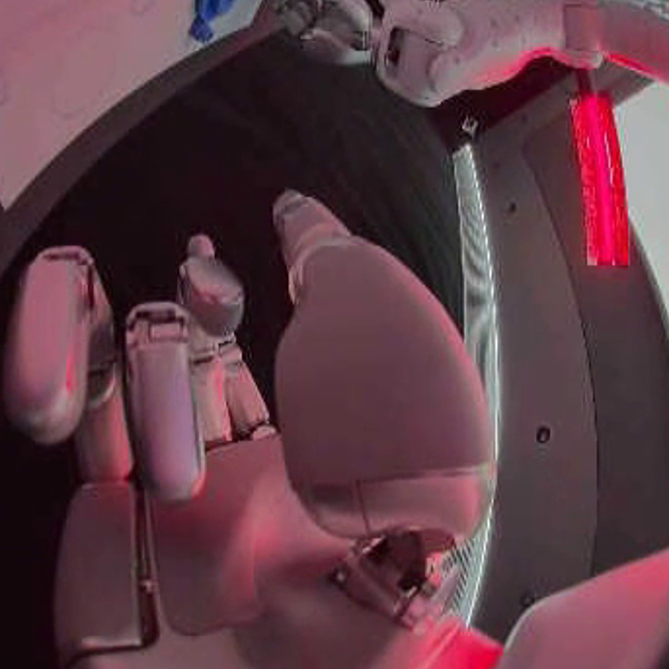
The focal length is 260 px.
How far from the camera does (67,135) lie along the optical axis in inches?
4.32

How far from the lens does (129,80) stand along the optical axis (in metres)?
0.14

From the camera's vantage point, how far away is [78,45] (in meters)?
0.07

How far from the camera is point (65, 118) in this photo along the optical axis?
9.6cm

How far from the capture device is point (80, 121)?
11.6cm

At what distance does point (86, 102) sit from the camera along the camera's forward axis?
0.11 meters
